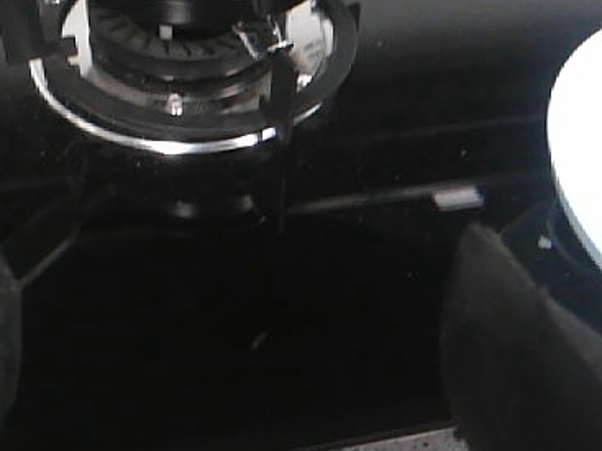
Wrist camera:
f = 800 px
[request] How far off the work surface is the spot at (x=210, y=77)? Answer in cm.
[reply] 2.6 cm
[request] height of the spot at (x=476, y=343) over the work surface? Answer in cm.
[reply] 20.2 cm
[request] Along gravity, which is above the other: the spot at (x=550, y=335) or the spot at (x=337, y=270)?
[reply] the spot at (x=550, y=335)
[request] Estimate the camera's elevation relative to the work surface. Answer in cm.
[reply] 29.3 cm
